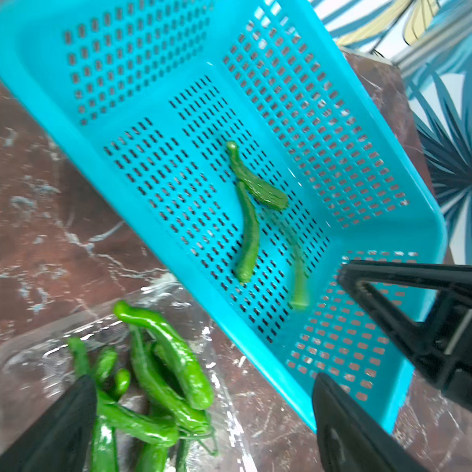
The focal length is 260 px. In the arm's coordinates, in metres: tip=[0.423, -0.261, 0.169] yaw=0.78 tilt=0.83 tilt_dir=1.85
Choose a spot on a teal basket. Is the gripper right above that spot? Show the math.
Teal basket: at (146, 81)
Going straight down, the gripper lands at: (119, 337)
Gap right in the picture ≈ 0.006 m
Gap up in the picture ≈ 0.223 m
Picture right, in the arm's axes = (cos(yaw), sin(yaw)) = (cos(0.78), sin(0.78)) = (0.711, 0.703)
Picture up, in the arm's axes = (-sin(yaw), cos(yaw)) = (-0.703, 0.711)
Move = gap right × picture right + gap up × picture up = 0.006 × (0.711, 0.703) + 0.223 × (-0.703, 0.711) = (-0.153, 0.163) m
Target = tip + move = (0.423, -0.261) + (-0.153, 0.163) = (0.270, -0.098) m
Length of the move = √((-0.153)² + 0.163²) = 0.224 m
Lined up (within 0.02 m)? 0.224 ≥ 0.02, so no
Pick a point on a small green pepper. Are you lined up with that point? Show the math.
Small green pepper: at (251, 233)
Going straight down, the gripper lands at: (119, 337)
Gap right in the picture ≈ 0.129 m
Gap up in the picture ≈ 0.096 m
Picture right, in the arm's axes = (cos(yaw), sin(yaw)) = (cos(0.78), sin(0.78)) = (0.711, 0.703)
Picture up, in the arm's axes = (-sin(yaw), cos(yaw)) = (-0.703, 0.711)
Move = gap right × picture right + gap up × picture up = 0.129 × (0.711, 0.703) + 0.096 × (-0.703, 0.711) = (0.024, 0.159) m
Target = tip + move = (0.423, -0.261) + (0.024, 0.159) = (0.447, -0.102) m
Length of the move = √(0.024² + 0.159²) = 0.161 m
Lined up (within 0.02 m)? 0.161 ≥ 0.02, so no
